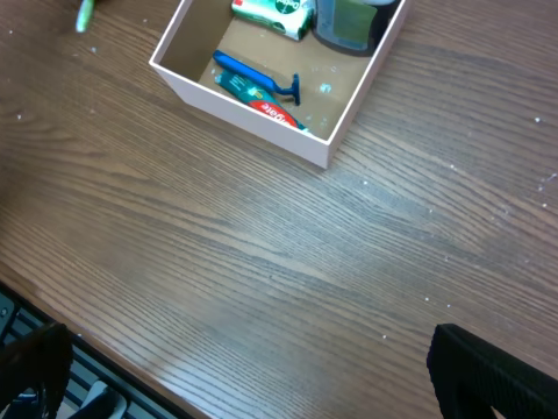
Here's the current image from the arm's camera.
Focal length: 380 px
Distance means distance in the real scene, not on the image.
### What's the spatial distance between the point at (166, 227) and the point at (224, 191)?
~80 millimeters

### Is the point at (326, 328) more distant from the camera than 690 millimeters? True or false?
False

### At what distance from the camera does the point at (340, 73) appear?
~426 millimeters

